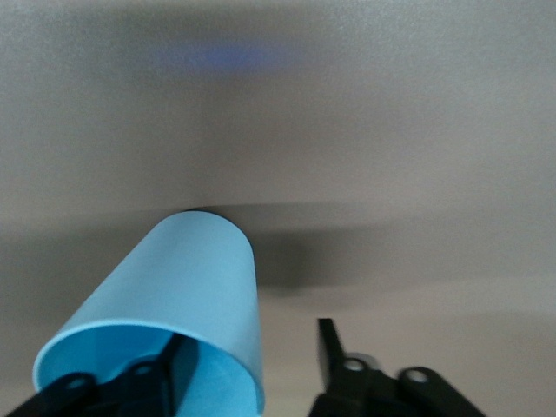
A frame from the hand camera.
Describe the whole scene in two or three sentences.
A light blue cup lies tilted on a plain greyish surface, with its open end facing the camera. Two black gripper fingers reach in from the bottom edge, one at the cup's mouth and the other to the right of the cup. A faint blue glow shows on the surface near the top.
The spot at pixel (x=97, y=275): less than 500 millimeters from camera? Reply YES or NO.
YES.
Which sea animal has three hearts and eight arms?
The octopus
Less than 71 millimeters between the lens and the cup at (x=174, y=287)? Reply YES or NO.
NO.
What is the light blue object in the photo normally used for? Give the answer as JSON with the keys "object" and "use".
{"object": "cup", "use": "holding drinks"}
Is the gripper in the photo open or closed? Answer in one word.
Open
